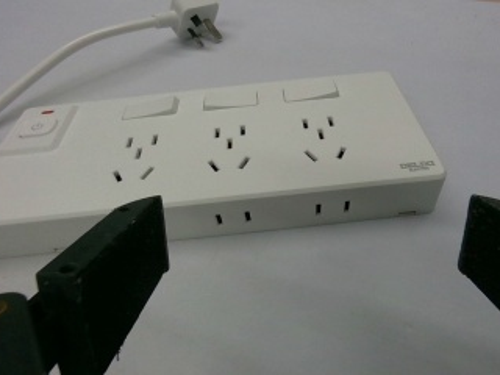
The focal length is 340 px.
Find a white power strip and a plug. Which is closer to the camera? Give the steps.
White power strip: at (277, 155), depth ≈ 15.5 cm
Plug: at (186, 30), depth ≈ 27.9 cm
Depths: 15.5 < 27.9
Closer to the camera: white power strip
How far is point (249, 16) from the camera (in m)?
0.32
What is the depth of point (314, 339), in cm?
12.4
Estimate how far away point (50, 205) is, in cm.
14.4
